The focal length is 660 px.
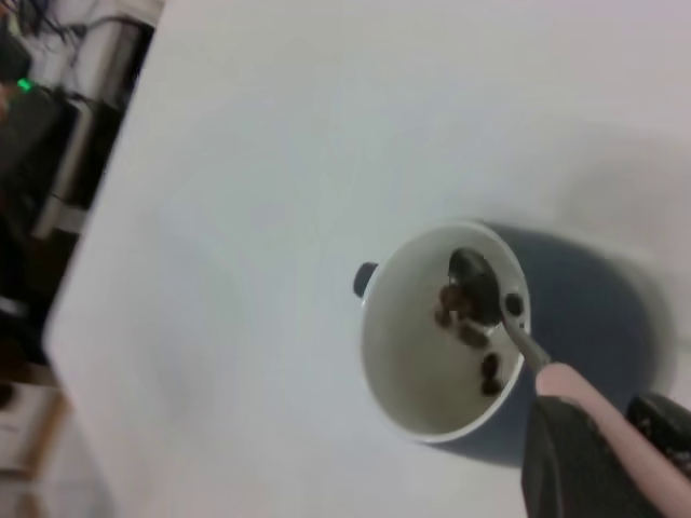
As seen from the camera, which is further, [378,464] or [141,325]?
[141,325]

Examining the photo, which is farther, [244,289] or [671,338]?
[244,289]

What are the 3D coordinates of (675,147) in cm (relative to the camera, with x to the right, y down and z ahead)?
(13.7, -4.9, 27.2)

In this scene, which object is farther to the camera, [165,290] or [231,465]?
[165,290]

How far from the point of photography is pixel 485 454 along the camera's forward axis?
0.232 meters

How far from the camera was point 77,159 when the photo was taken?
1189mm

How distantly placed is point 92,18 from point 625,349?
4.126 feet

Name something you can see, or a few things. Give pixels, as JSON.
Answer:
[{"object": "coffee beans", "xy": [472, 332]}]

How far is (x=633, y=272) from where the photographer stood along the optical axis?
275 mm

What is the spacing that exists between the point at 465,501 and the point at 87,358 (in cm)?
50.1

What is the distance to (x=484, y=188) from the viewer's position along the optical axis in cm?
34.3

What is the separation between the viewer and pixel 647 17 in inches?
11.50

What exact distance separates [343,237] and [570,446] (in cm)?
32.5

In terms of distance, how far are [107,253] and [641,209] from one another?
58.3 centimetres

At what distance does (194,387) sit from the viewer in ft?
1.702

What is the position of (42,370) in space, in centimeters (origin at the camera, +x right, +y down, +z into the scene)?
(-94.5, 33.4, 210.5)

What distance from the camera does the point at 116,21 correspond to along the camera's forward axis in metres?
1.151

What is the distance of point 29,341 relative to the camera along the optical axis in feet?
6.389
